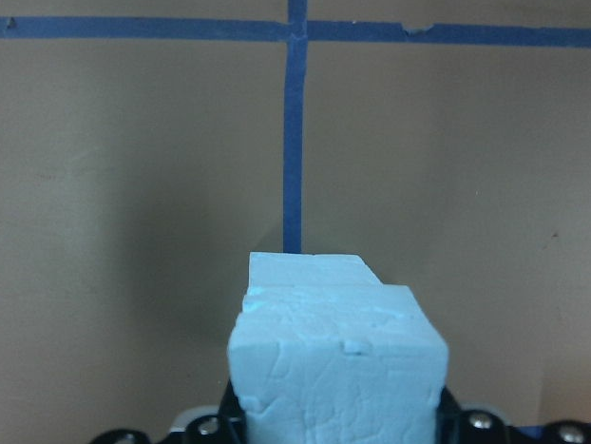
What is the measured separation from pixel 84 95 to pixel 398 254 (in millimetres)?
186

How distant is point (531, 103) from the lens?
9.40 inches

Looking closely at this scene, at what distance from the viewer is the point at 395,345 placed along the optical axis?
122mm

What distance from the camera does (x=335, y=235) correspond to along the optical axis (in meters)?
0.24

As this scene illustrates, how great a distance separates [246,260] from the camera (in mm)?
244

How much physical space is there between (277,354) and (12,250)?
185 mm

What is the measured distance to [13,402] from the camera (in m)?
0.25

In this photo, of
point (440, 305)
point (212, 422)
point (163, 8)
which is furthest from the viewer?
point (440, 305)

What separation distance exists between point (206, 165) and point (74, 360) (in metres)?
0.13

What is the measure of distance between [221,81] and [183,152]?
0.04m

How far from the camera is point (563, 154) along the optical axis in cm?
24.6

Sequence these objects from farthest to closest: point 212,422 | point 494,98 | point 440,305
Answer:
point 440,305, point 494,98, point 212,422

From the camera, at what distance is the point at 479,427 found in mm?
105

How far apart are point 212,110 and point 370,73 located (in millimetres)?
84

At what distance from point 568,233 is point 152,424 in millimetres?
268

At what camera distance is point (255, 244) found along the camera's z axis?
0.797 ft

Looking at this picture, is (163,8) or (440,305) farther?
(440,305)

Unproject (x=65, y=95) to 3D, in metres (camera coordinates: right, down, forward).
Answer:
(-0.116, -0.063, 0.221)

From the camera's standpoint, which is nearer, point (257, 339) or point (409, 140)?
point (257, 339)

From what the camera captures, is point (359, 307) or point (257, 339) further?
point (359, 307)

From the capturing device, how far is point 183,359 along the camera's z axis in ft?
0.83

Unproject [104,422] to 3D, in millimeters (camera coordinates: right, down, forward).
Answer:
(-112, 117, 257)

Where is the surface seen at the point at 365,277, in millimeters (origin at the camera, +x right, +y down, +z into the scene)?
(33, 26, 209)
